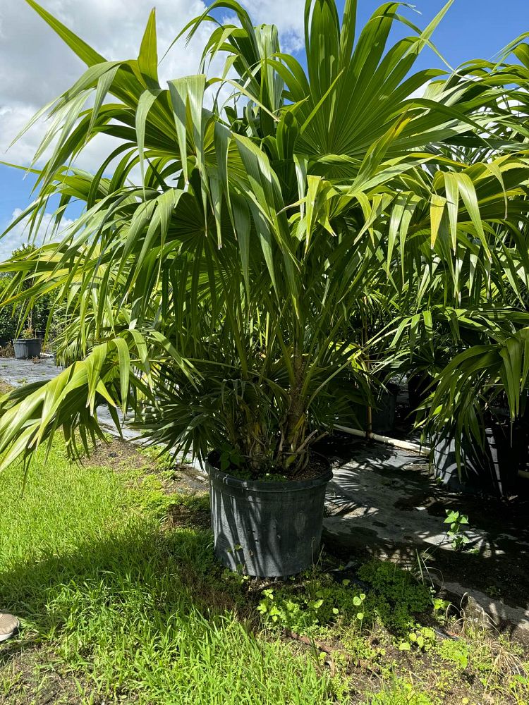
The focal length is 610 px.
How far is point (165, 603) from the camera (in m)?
2.391
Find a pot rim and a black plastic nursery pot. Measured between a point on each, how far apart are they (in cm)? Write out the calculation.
Pot rim: at (270, 484), depth ≈ 253.2 cm
Black plastic nursery pot: at (266, 522), depth ≈ 258.4 cm
Gap across the image ≈ 17.4 cm
Depth gap = 258.4 - 253.2 = 5.2 cm
Total distance = √(gap across the image² + depth gap²) = √(17.4² + 5.2²) = 18.2 cm
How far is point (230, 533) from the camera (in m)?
2.667
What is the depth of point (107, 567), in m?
2.597
